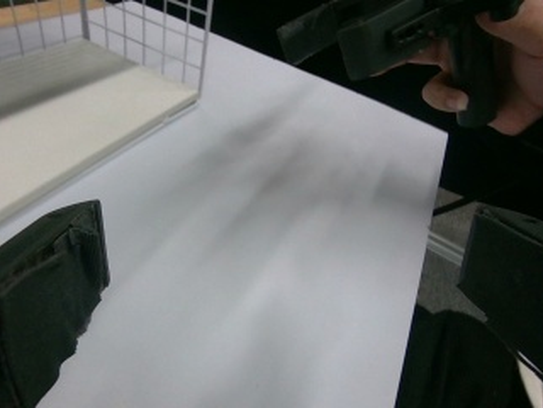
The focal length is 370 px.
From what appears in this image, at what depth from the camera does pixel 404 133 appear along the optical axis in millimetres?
445

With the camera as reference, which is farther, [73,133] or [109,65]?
[109,65]

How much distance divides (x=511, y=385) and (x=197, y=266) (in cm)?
23.6

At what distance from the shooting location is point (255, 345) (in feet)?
0.68

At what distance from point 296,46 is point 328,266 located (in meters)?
0.15

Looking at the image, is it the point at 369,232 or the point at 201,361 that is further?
the point at 369,232

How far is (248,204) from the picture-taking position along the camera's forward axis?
0.954 feet

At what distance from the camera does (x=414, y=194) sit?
357 millimetres

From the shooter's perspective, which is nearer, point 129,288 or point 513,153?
point 129,288

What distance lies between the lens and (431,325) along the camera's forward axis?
291 mm

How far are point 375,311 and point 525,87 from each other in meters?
0.17

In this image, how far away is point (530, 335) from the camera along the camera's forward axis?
0.07m

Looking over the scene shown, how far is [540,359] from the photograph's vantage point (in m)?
0.07

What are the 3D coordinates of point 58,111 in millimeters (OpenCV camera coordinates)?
(-177, -77, 294)

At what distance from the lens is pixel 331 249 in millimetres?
278

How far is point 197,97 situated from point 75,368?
0.914 ft

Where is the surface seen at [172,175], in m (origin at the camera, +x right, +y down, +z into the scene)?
(-0.080, -0.023, 0.292)

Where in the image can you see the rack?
[146, 38]
